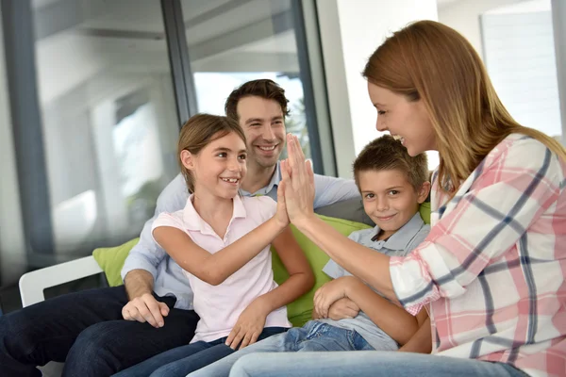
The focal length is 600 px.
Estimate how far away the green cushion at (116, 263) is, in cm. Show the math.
Opposite edges: (92, 253), (138, 241)
Real span: about 18.3 cm
Apparent span = sqrt((138 - 92)^2 + (253 - 241)^2) = 48 px
Distance = focal length * real span / apparent span = 600 * 18.3 / 48 = 228.8 cm
